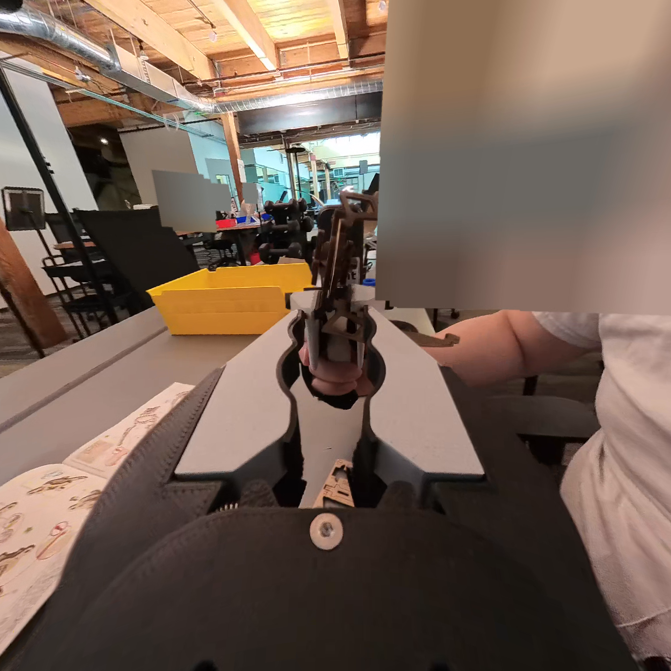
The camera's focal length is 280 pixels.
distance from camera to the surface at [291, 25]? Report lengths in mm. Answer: 4358 millimeters
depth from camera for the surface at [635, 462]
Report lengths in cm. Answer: 21.5 centimeters
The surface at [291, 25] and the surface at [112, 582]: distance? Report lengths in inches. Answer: 256.6 inches
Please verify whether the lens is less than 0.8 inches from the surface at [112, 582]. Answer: no
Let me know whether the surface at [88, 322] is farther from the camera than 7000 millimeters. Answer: no
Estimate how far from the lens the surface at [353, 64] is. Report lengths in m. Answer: 4.776 meters
